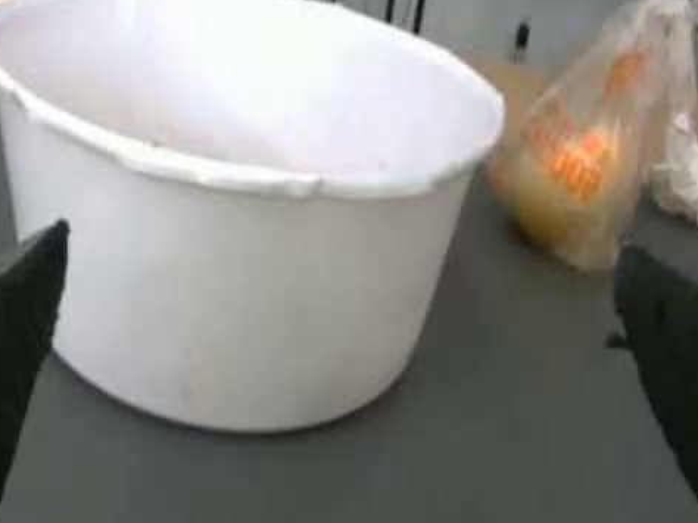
how about the spot at (237,273), is it farther than 560 mm from the camera
No.
Does the spot at (174,97) lie farther from the camera than the spot at (121,466)?
Yes.
which one closer to camera, the spot at (295,333) or the spot at (526,308)?
The spot at (295,333).
what is distance of the spot at (173,308) to the camera
260 mm.
camera to the spot at (174,198) distance pls
239 mm.
I need the actual distance from the spot at (173,308) to the spot at (174,97), not the on-screen one.
173 mm.
